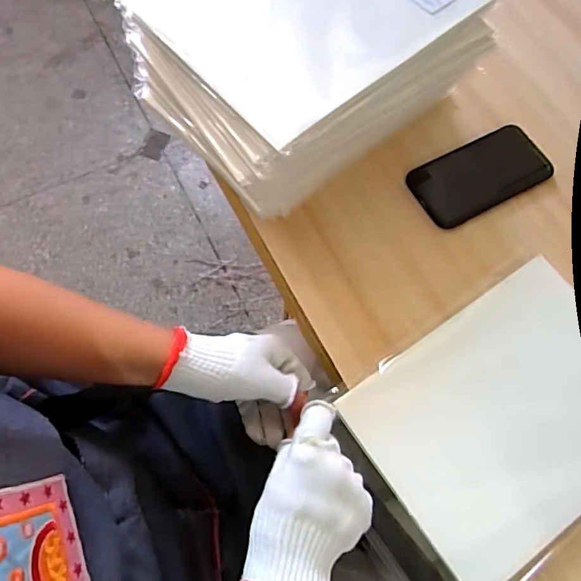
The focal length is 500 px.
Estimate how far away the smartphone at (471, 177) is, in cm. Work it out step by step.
Opposite edges: (421, 205), (537, 147)
True size parallel to the image plane ≈ 14.0 cm
Size in the image = √((537 - 421)² + (205 - 147)²) = 130 px
Depth = focal length · true size / size in the image = 500 · 14.0 / 130 = 53.8 cm
